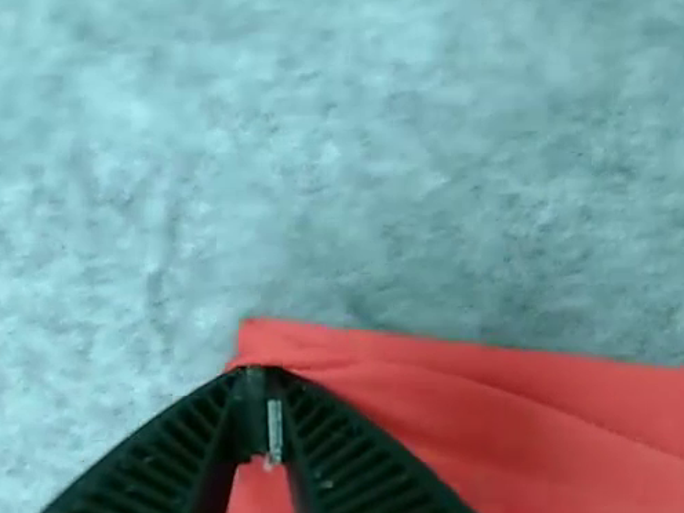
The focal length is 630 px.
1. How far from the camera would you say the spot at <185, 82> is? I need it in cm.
10.9
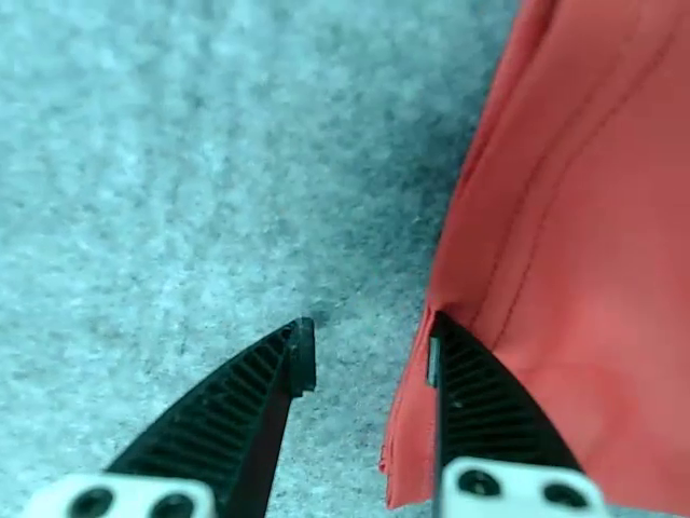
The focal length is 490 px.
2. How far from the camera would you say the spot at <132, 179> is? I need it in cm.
10.0
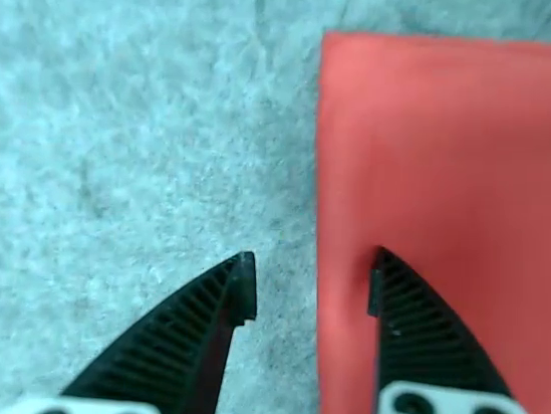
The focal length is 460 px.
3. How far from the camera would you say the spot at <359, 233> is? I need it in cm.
13.8
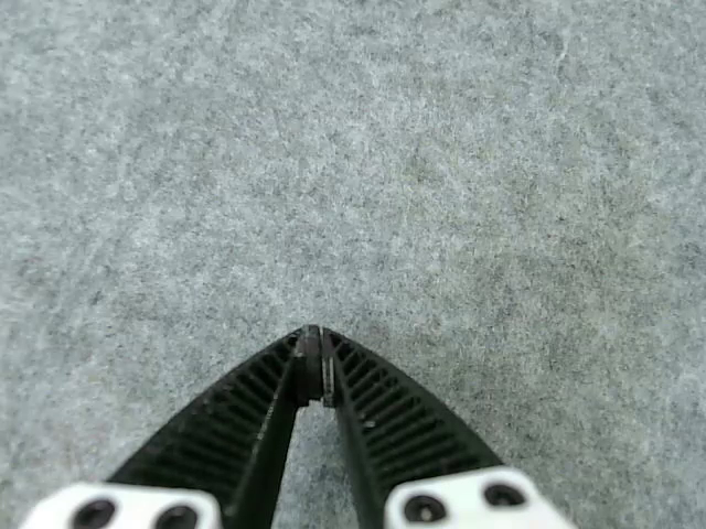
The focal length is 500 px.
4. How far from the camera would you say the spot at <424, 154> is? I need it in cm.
17.0
